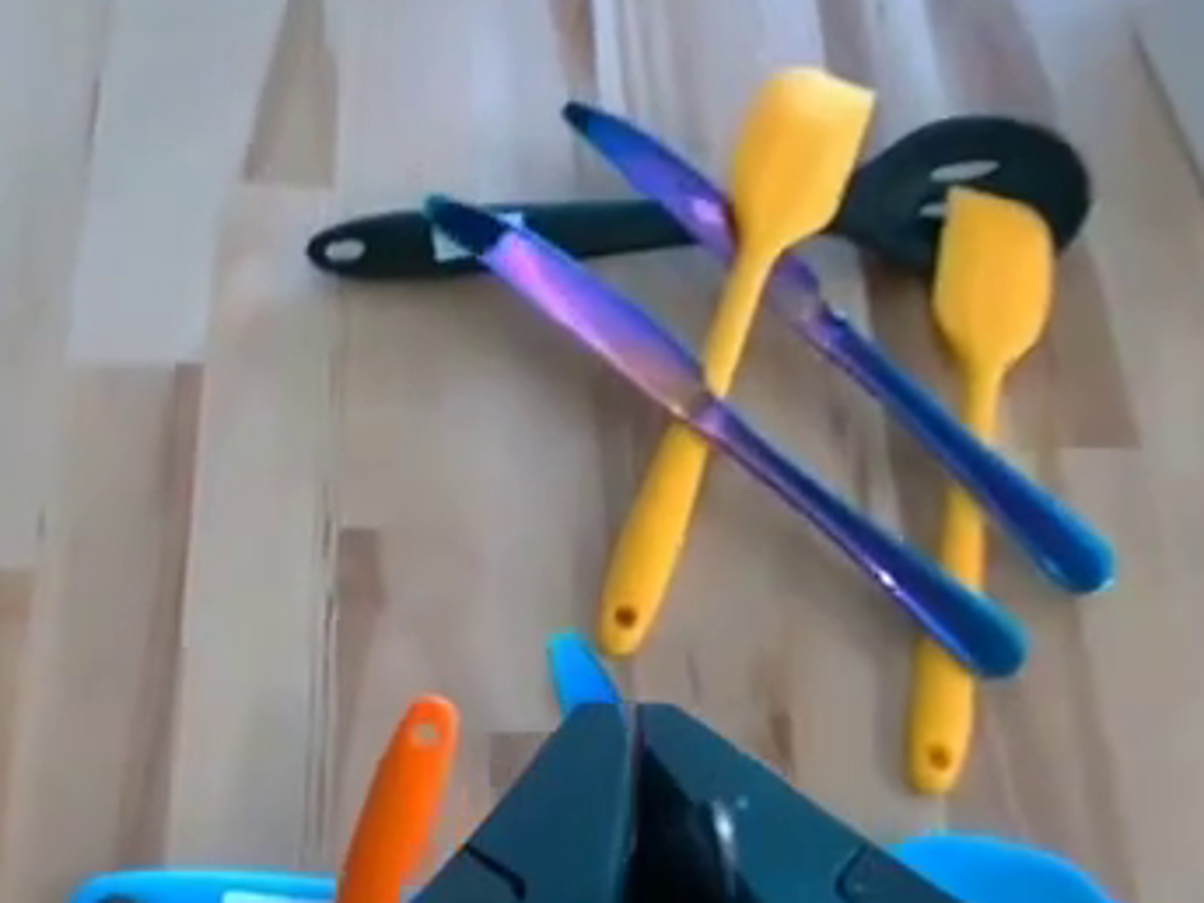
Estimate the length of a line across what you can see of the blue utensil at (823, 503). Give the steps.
True size ≈ 22.1 cm
Edges: (462, 204), (1020, 666)
Size in the image = √((1020 - 462)² + (666 - 204)²) = 724 px
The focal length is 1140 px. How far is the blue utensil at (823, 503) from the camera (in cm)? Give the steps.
Depth = focal length × true size / size in the image = 1140 × 22.1 / 724 = 34.8 cm
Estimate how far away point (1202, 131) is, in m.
0.416
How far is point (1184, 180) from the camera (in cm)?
42.3
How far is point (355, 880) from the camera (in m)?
0.286
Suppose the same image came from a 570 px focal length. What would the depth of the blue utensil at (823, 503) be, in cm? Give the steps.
Depth = focal length × true size / size in the image = 570 × 22.1 / 724 = 17.4 cm
